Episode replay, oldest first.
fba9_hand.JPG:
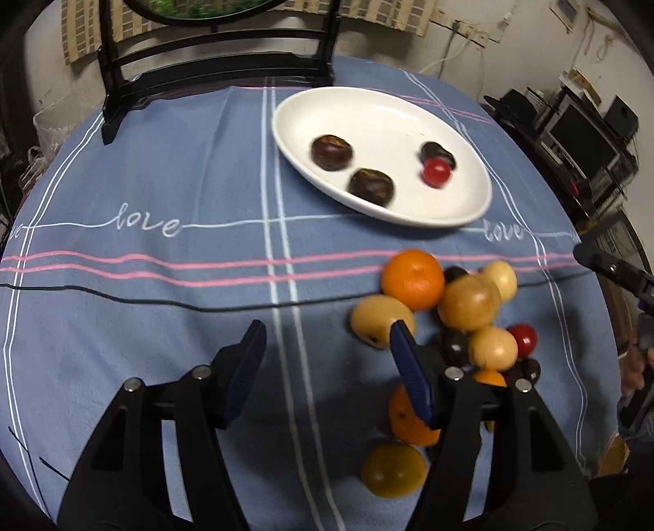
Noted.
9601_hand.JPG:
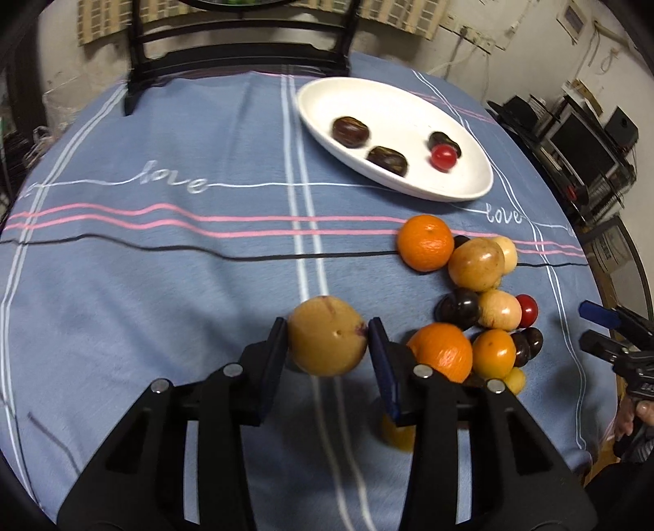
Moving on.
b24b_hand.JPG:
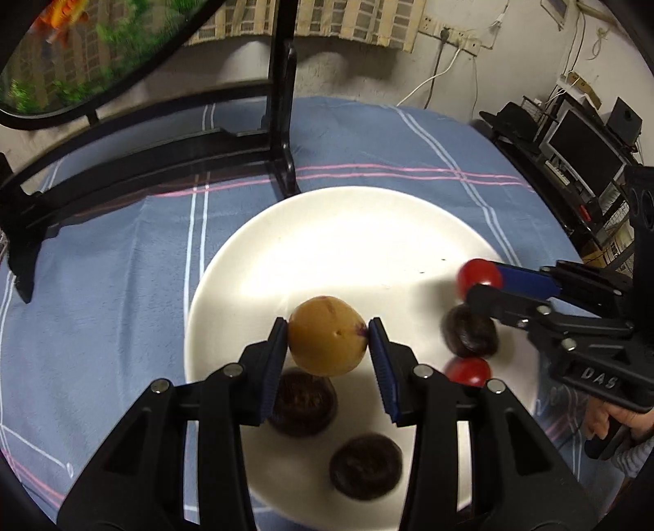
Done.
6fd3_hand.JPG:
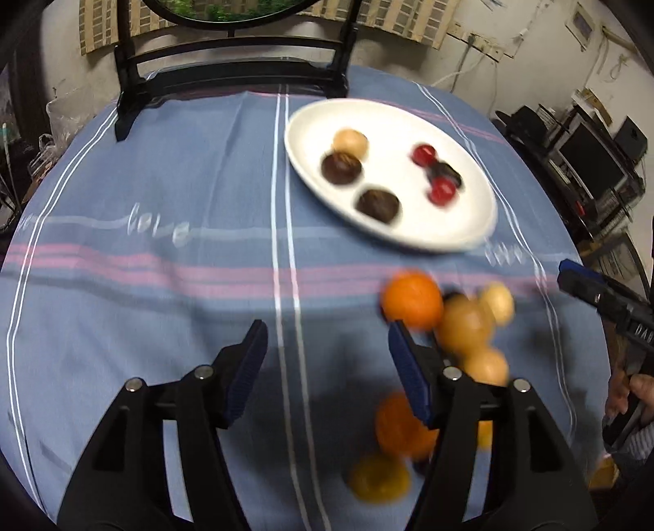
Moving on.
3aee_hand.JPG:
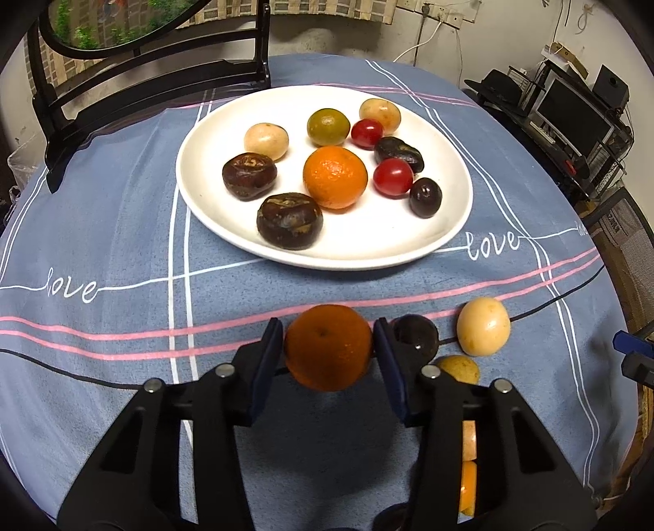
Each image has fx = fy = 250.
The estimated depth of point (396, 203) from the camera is 20 centimetres.
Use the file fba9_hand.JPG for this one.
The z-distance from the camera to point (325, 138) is 22 centimetres.
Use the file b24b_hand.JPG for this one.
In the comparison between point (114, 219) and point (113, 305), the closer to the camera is point (113, 305).
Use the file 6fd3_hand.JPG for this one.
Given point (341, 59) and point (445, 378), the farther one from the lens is point (341, 59).
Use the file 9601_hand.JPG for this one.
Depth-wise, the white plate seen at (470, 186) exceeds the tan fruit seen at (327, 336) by 14 centimetres.
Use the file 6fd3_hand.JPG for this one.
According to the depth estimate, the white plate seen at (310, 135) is 26 centimetres from the camera.
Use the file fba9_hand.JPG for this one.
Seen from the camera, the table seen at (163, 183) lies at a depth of 20 centimetres.
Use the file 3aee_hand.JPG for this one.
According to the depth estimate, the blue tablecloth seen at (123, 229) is 16 centimetres from the camera.
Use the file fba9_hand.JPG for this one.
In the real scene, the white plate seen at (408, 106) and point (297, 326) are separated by 34 centimetres, point to point.
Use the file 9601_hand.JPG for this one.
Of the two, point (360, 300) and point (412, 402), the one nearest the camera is point (412, 402).
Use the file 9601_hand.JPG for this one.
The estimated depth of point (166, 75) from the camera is 28 centimetres.
